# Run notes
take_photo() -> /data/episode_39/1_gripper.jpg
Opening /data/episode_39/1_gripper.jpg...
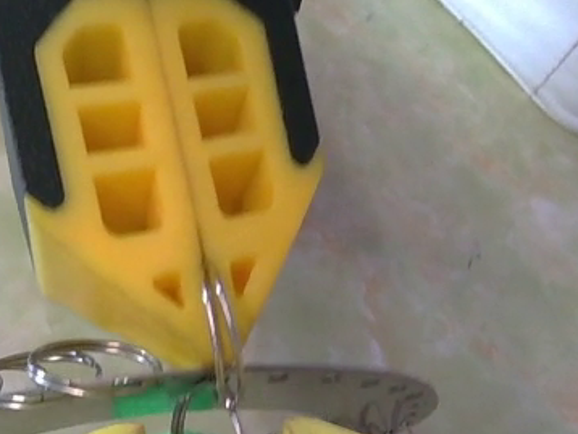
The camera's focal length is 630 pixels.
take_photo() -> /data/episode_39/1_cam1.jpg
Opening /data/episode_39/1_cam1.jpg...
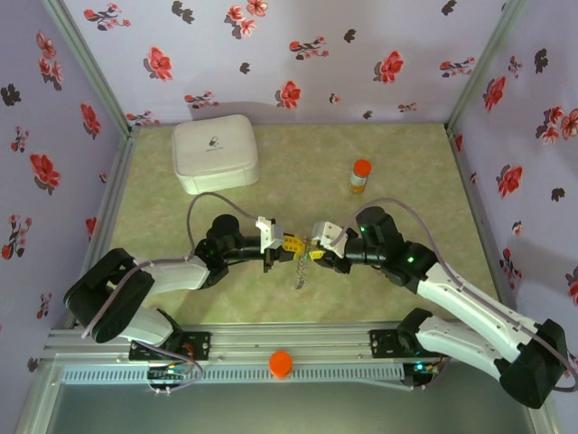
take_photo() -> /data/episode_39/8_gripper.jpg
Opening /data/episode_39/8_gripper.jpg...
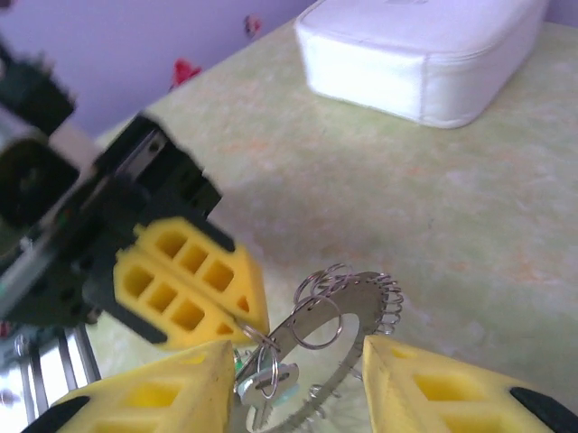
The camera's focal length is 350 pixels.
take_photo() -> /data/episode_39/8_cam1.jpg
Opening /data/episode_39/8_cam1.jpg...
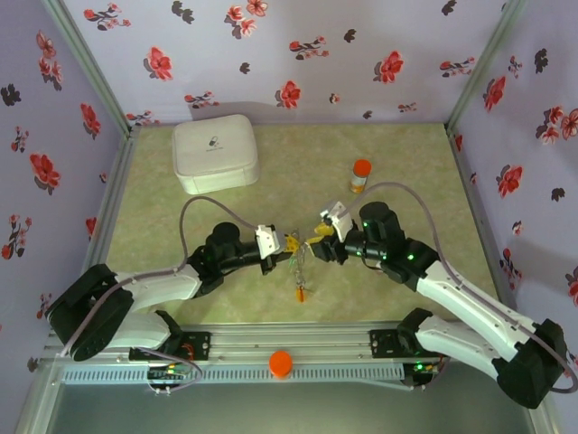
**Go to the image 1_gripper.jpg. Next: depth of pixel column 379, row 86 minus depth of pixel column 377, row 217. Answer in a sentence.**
Compared with pixel column 377, row 217, pixel column 379, row 86 is farther from the lens by 0.056 meters.

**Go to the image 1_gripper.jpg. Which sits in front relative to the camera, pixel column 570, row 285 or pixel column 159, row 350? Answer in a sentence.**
Looking at pixel column 570, row 285 and pixel column 159, row 350, the camera sits closer to pixel column 159, row 350.

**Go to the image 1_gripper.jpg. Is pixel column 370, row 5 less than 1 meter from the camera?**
Yes

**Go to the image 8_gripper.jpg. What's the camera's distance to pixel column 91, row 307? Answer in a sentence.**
The distance between the lens and pixel column 91, row 307 is 0.169 meters.

